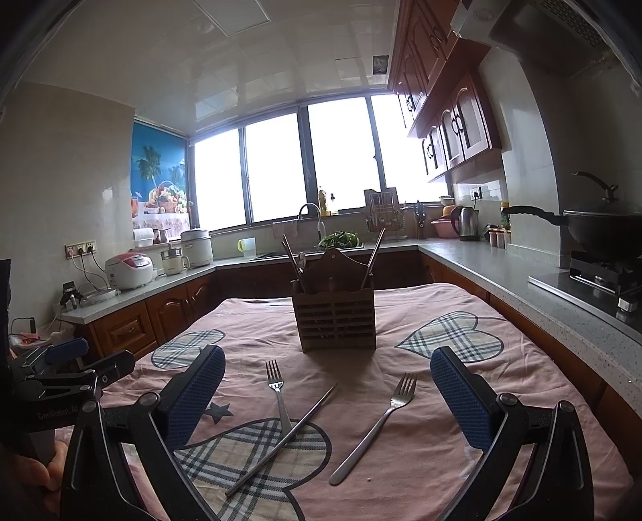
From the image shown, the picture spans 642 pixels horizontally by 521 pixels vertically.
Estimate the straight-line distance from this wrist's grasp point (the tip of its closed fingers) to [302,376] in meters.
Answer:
0.272

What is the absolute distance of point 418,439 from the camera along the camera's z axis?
8.12 inches

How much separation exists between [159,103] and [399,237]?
7.642 feet

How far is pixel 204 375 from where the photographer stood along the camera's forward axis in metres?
0.087

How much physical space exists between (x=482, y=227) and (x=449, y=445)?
160.3 centimetres

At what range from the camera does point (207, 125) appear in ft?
6.914

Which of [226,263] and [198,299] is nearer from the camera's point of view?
[198,299]

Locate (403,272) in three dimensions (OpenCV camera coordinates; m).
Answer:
(0.471, -0.017, 1.473)

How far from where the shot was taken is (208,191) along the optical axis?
2350 mm

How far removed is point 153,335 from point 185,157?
2.092 metres

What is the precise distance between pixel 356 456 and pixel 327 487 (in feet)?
0.158

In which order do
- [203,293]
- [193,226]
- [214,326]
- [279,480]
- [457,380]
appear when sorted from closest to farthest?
[457,380] → [279,480] → [214,326] → [203,293] → [193,226]

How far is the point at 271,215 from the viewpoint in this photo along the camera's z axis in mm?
2318

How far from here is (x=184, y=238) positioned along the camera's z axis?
1701mm

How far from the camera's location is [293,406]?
0.968 ft

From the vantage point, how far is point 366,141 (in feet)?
6.710

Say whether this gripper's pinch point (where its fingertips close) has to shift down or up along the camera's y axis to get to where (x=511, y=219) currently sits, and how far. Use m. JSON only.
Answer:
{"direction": "up", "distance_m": 0.269}

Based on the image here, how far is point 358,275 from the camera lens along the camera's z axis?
18.37 inches

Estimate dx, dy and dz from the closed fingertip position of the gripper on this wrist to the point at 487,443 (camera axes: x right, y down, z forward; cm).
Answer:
(4.9, 1.6, -7.8)

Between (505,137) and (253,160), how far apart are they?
221.5 cm

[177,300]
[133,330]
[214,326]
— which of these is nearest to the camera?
[214,326]

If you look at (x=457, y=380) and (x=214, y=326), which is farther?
(x=214, y=326)

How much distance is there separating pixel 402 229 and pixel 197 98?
207.6 centimetres

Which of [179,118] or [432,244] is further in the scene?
[179,118]

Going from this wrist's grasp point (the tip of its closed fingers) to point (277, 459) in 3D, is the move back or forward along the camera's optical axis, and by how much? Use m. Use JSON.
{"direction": "forward", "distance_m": 0.077}

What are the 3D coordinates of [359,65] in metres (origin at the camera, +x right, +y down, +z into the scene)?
(0.263, -1.673, 1.435)

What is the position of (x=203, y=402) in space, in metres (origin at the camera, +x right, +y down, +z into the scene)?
(-0.050, 0.052, 0.082)
